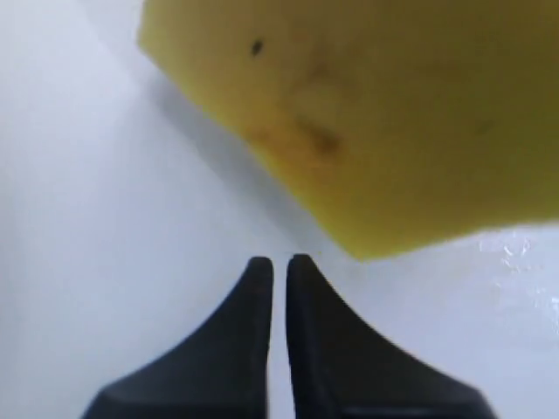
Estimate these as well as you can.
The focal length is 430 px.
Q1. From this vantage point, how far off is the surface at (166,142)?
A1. Roughly 15 cm.

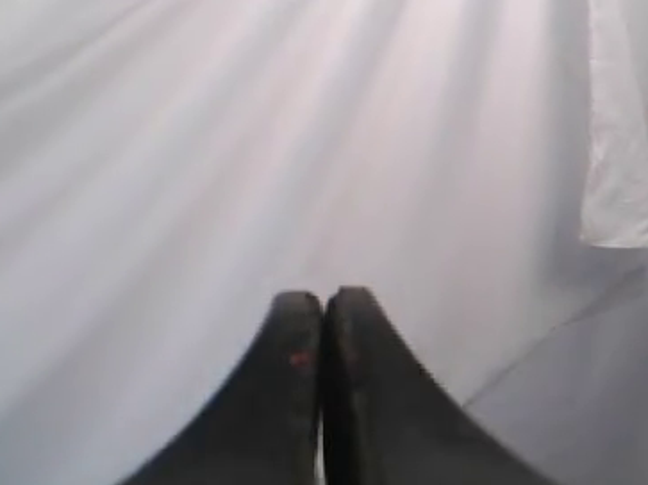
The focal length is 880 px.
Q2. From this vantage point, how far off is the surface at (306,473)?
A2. Roughly 7 cm.

